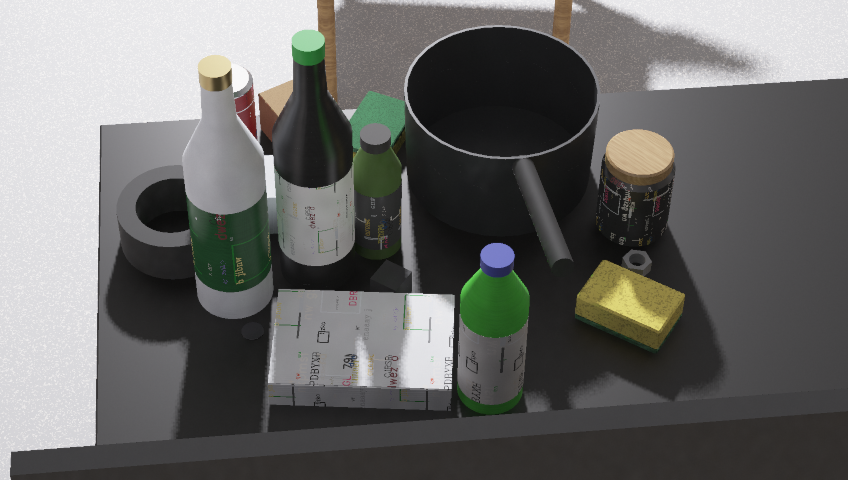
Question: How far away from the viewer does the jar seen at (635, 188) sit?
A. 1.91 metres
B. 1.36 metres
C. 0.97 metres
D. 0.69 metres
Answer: A.

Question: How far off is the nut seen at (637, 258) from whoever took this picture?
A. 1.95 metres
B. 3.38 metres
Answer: A.

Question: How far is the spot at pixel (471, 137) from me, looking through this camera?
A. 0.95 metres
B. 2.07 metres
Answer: B.

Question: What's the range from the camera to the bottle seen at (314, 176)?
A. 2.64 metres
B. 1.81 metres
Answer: B.

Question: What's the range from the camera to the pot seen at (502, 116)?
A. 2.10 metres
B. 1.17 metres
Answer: A.

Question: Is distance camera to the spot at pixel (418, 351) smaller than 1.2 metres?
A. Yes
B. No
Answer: B.

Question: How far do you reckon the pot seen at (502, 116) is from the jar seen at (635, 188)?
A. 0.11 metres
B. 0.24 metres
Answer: B.

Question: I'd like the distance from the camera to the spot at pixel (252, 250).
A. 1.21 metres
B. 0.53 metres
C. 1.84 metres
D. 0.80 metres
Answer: C.

